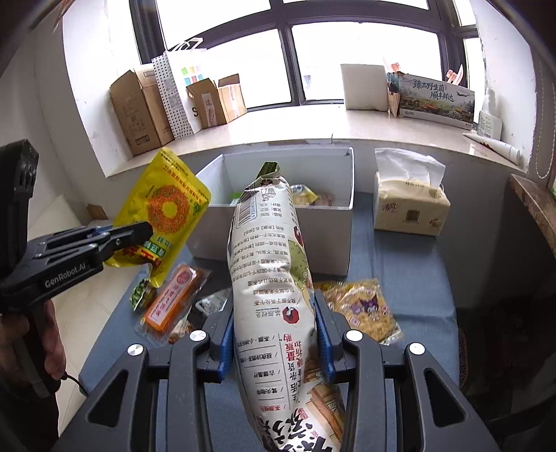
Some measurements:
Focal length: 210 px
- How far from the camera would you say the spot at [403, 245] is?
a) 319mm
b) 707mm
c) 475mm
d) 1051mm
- a
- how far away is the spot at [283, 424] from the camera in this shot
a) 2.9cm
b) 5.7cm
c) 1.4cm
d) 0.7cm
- b
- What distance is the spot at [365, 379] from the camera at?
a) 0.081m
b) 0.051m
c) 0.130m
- b
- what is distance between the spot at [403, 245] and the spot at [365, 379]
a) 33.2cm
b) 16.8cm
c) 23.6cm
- a
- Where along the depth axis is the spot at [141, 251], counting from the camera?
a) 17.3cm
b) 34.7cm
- a
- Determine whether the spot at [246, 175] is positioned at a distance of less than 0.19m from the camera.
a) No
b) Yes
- a
